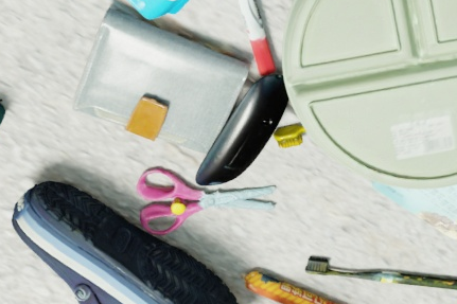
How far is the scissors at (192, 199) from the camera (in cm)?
92.2
